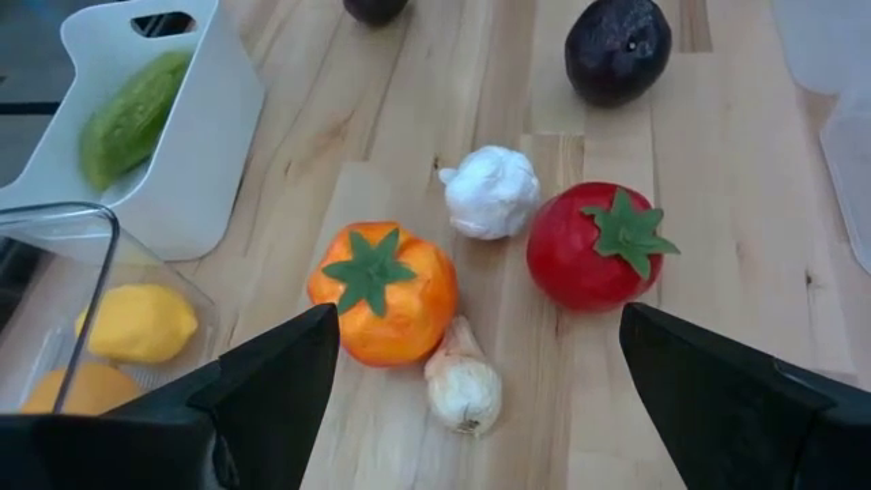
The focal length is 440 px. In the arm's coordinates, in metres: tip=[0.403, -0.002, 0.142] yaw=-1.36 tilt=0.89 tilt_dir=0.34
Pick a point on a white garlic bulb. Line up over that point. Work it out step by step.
White garlic bulb: pixel (490, 191)
Spot straight below the gripper: (503, 422)
Offset right in the picture ≈ 0.003 m
Offset up in the picture ≈ 0.115 m
Picture right, in the arm's axes = (cos(yaw), sin(yaw)) = (cos(-1.36), sin(-1.36)) = (0.209, -0.978)
Picture up, in the arm's axes = (-sin(yaw), cos(yaw)) = (0.978, 0.209)
Move = offset right * picture right + offset up * picture up = 0.003 * (0.209, -0.978) + 0.115 * (0.978, 0.209) = (0.113, 0.021) m
New position = tip + move = (0.403, -0.002) + (0.113, 0.021) = (0.516, 0.019) m
Length of the move = sqrt(0.113^2 + 0.021^2) = 0.115 m
Lined up before the move (within 0.02 m)? 0.115 >= 0.02, so no
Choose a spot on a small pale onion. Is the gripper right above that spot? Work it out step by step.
Small pale onion: pixel (463, 384)
Spot straight below the gripper: (503, 422)
Offset right in the picture ≈ -0.017 m
Offset up in the picture ≈ 0.013 m
Picture right, in the arm's axes = (cos(yaw), sin(yaw)) = (cos(-1.36), sin(-1.36)) = (0.209, -0.978)
Picture up, in the arm's axes = (-sin(yaw), cos(yaw)) = (0.978, 0.209)
Move = offset right * picture right + offset up * picture up = -0.017 * (0.209, -0.978) + 0.013 * (0.978, 0.209) = (0.009, 0.019) m
New position = tip + move = (0.403, -0.002) + (0.009, 0.019) = (0.412, 0.017) m
Length of the move = sqrt(0.009^2 + 0.019^2) = 0.021 m
Lined up (within 0.02 m)? 0.021 >= 0.02, so no
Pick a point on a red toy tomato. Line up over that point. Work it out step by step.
Red toy tomato: pixel (595, 248)
Spot straight below the gripper: (503, 422)
Offset right in the picture ≈ 0.049 m
Offset up in the picture ≈ 0.062 m
Picture right, in the arm's axes = (cos(yaw), sin(yaw)) = (cos(-1.36), sin(-1.36)) = (0.209, -0.978)
Picture up, in the arm's axes = (-sin(yaw), cos(yaw)) = (0.978, 0.209)
Move = offset right * picture right + offset up * picture up = 0.049 * (0.209, -0.978) + 0.062 * (0.978, 0.209) = (0.071, -0.035) m
New position = tip + move = (0.403, -0.002) + (0.071, -0.035) = (0.474, -0.037) m
Length of the move = sqrt(0.071^2 + (-0.035)^2) = 0.079 m
Lined up before the move (within 0.02 m)? 0.079 >= 0.02, so no
